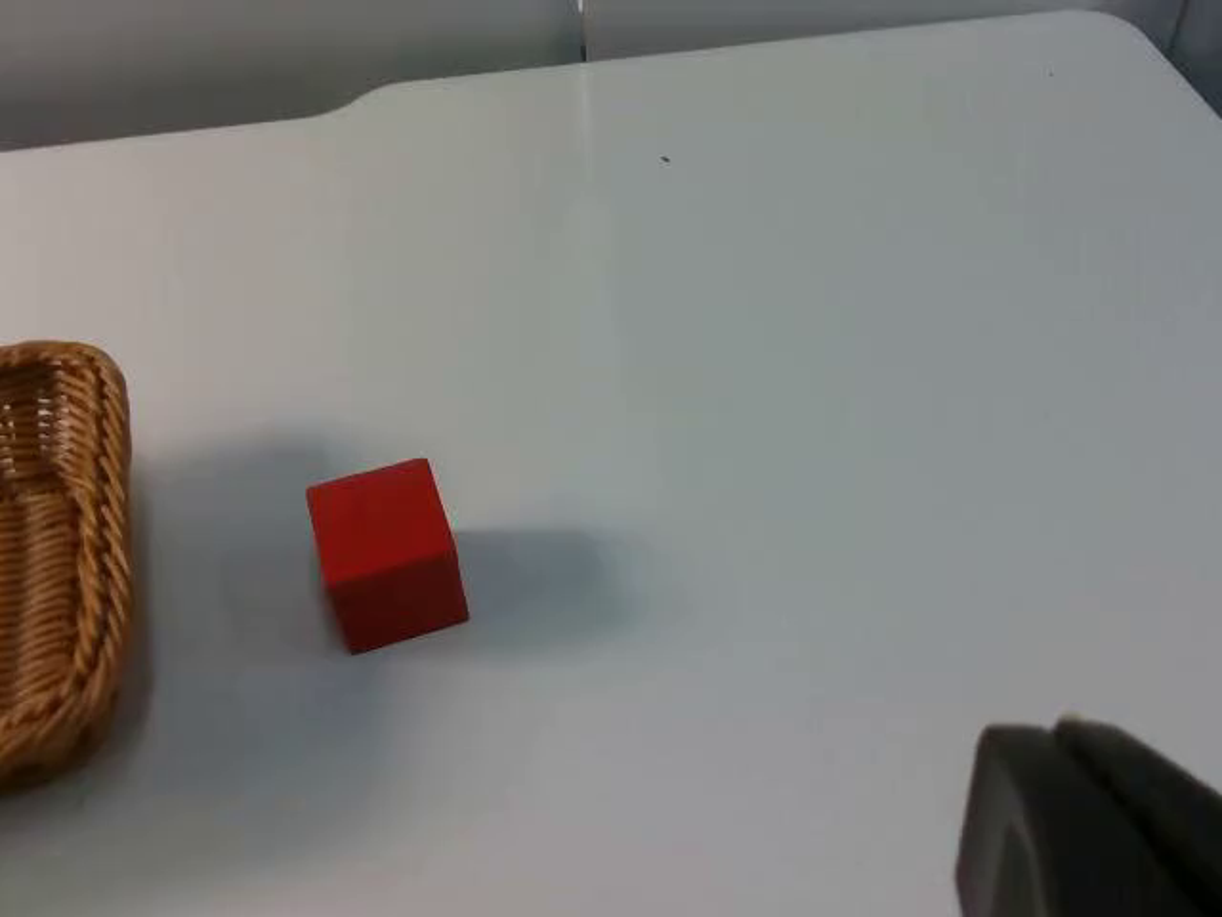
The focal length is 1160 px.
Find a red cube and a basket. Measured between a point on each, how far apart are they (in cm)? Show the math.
Red cube: at (384, 539), depth ≈ 43.6 cm
Basket: at (65, 444), depth ≈ 48.4 cm
Difference in the image plane ≈ 14.5 cm
Depth difference = 48.4 − 43.6 = 4.8 cm
Straight-line distance = √(difference in the image plane² + depth difference²) = √(14.5² + 4.8²) = 15.3 cm
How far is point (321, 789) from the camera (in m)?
0.426
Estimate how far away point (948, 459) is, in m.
0.519
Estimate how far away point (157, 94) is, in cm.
77.1
